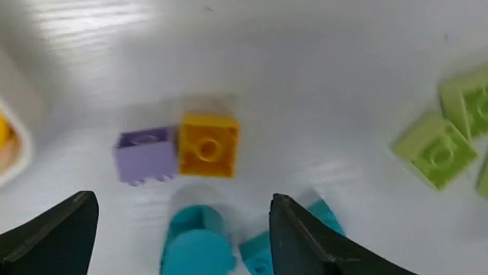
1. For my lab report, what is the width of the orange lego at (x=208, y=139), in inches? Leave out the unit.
1.3
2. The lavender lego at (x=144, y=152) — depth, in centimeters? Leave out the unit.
22.1
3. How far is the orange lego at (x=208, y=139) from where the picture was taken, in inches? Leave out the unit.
9.0
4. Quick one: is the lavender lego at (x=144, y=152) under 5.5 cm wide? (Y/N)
Y
